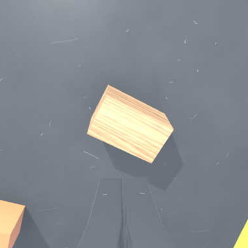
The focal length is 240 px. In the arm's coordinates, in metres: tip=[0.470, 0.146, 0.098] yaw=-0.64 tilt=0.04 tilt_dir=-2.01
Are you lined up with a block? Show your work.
Block: pixel (130, 125)
Going straight down, the gripper lands at: (119, 118)
Offset right in the image ≈ 0.008 m
Offset up in the image ≈ -0.005 m
Image right, in the arm's axes = (cos(yaw), sin(yaw)) = (cos(-0.64), sin(-0.64)) = (0.802, -0.597)
Image up, in the arm's axes = (-sin(yaw), cos(yaw)) = (0.597, 0.802)
Move = offset right * image right + offset up * image up = 0.008 * (0.802, -0.597) + (-0.005) * (0.597, 0.802) = (0.003, -0.009) m
Goal = tip + move = (0.470, 0.146) + (0.003, -0.009) = (0.473, 0.137) m
Length of the move = sqrt(0.003^2 + (-0.009)^2) = 0.009 m
Lined up (within 0.02 m)? 0.009 < 0.02, so yes
